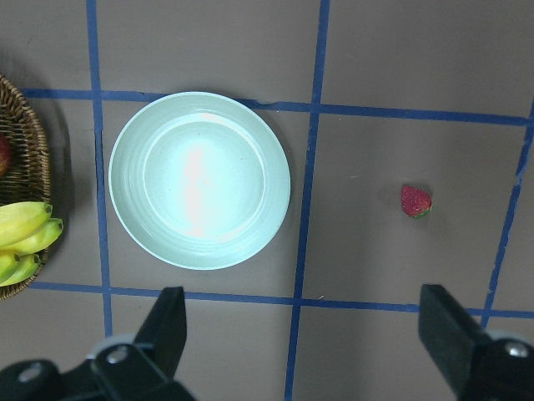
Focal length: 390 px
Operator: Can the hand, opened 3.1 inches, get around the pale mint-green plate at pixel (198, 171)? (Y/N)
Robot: N
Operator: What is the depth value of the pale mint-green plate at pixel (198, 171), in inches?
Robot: about 17.1 inches
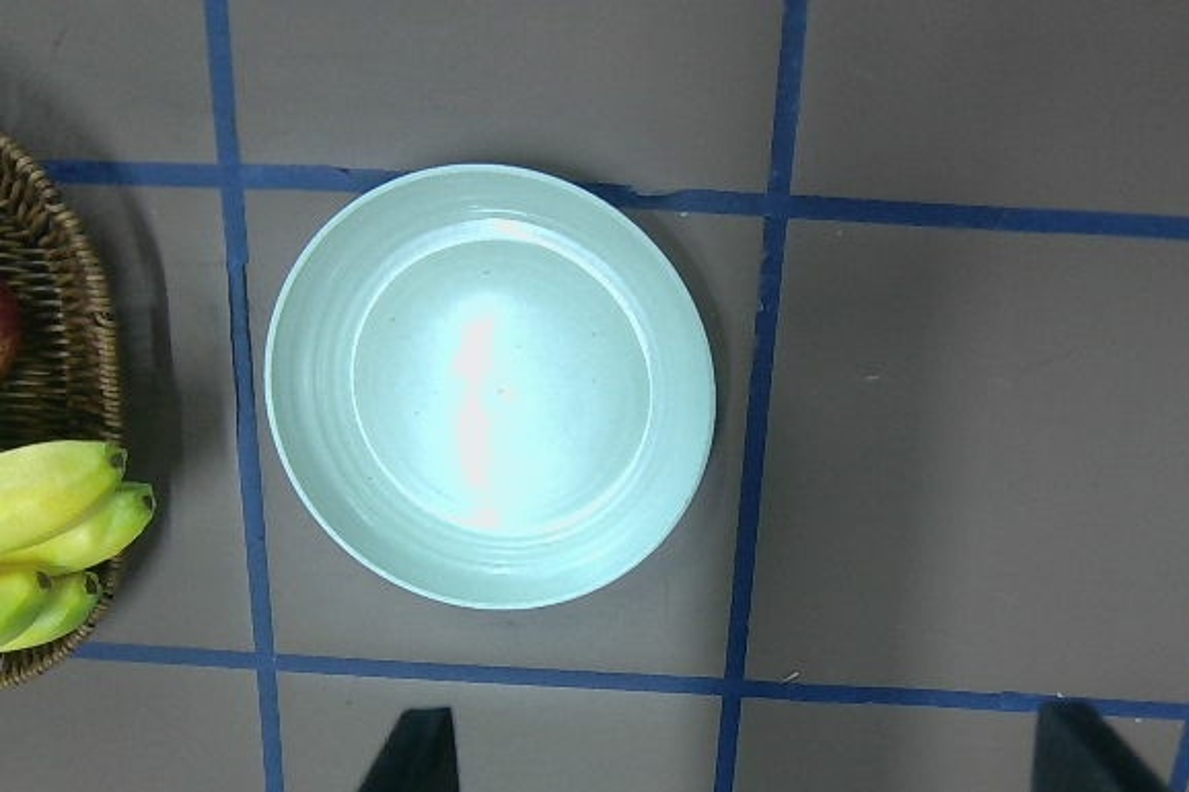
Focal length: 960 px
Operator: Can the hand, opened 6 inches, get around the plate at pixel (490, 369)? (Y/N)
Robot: N
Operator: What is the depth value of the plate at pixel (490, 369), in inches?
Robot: about 17.0 inches
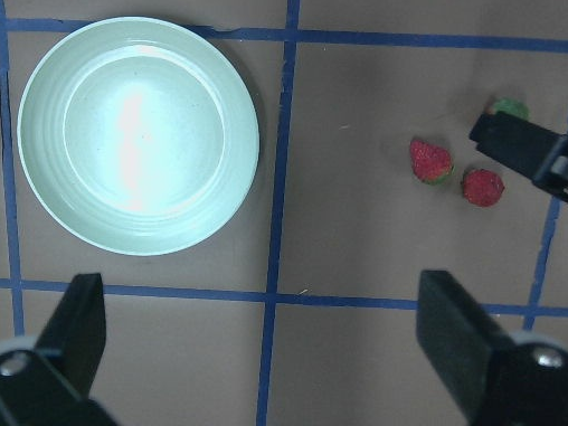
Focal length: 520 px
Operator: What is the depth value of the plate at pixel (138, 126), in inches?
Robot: about 17.1 inches
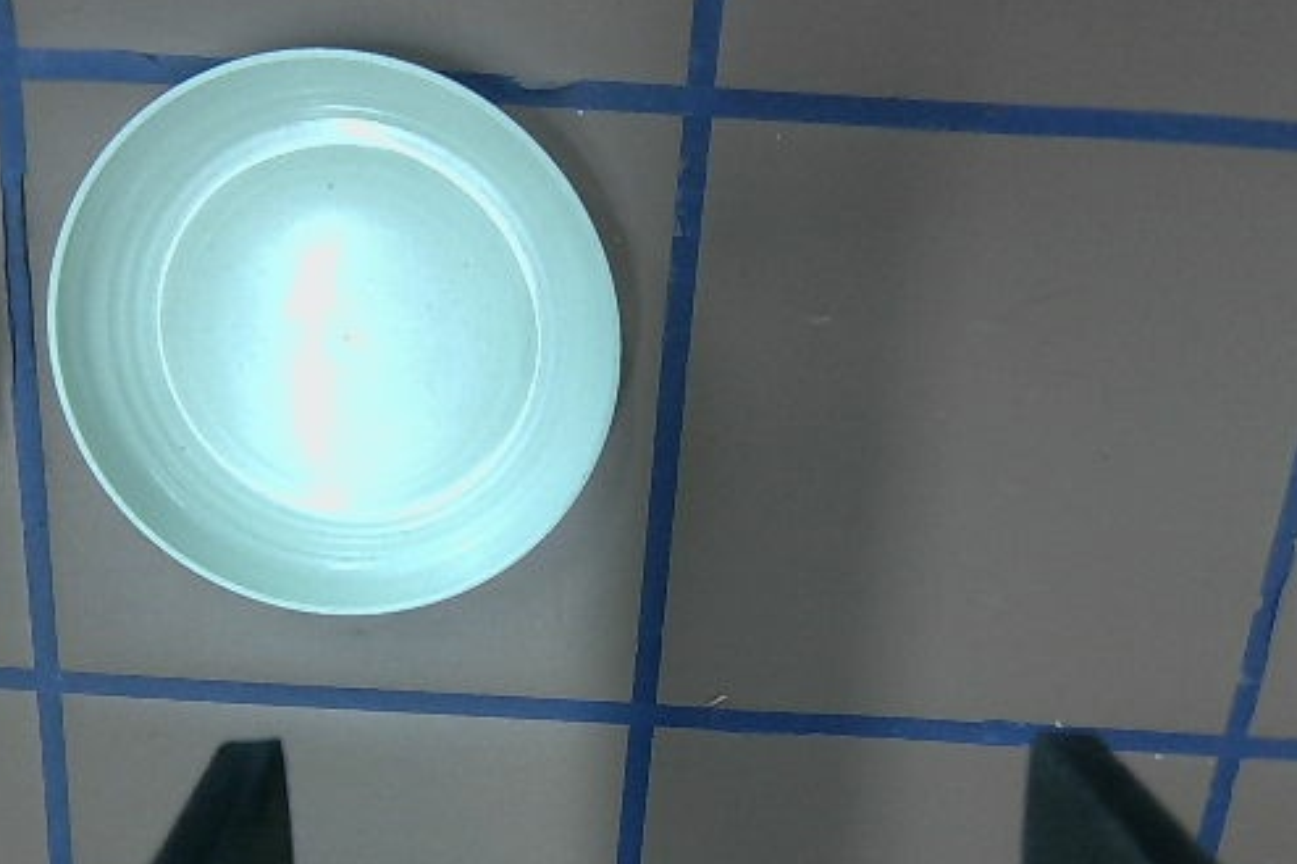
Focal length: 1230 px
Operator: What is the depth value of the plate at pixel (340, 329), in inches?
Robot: about 17.1 inches
